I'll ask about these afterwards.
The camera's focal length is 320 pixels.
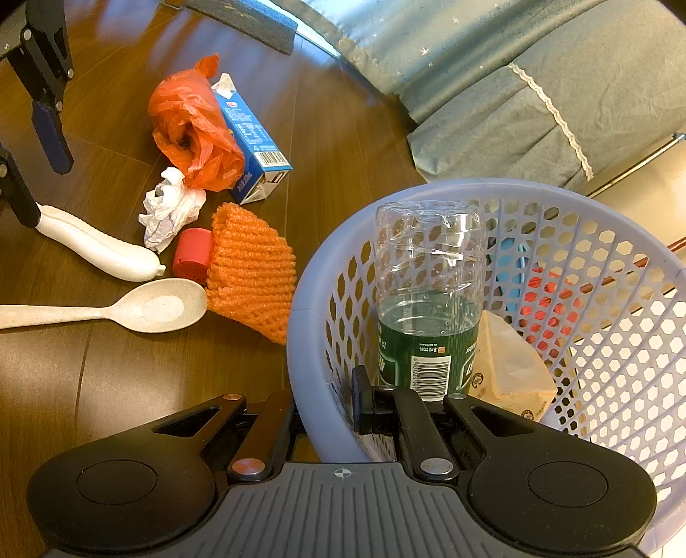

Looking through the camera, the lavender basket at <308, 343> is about 10 centimetres away.
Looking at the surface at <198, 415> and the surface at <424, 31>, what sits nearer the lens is the surface at <198, 415>.
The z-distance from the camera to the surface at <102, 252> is 17 centimetres.
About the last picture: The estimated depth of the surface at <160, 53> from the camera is 30 centimetres.
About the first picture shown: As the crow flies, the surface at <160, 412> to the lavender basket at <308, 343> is 14 centimetres.
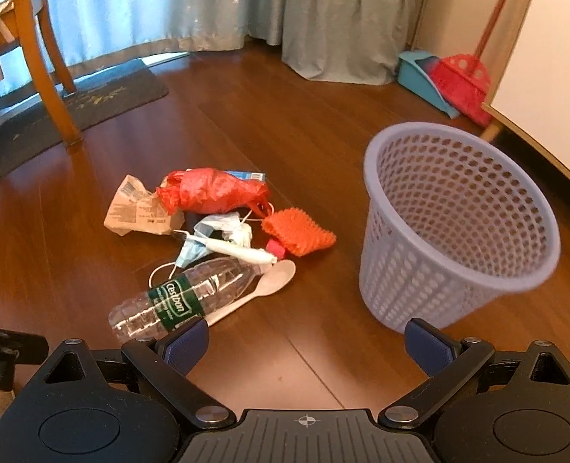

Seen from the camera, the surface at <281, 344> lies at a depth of 41 centimetres.
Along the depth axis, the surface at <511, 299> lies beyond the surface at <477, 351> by 36 centimetres.
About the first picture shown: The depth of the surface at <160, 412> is 17 centimetres.
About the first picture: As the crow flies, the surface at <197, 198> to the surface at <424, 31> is 90 centimetres.
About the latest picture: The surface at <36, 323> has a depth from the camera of 40 centimetres.
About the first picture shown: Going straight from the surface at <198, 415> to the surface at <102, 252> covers 17 centimetres.
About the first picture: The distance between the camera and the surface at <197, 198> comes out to 23 centimetres.
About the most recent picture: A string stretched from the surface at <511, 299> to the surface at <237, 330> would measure 45 centimetres.
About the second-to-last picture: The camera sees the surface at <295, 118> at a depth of 45 centimetres.
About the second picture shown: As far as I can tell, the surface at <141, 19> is 83 centimetres from the camera.
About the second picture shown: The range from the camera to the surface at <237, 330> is 42 centimetres.
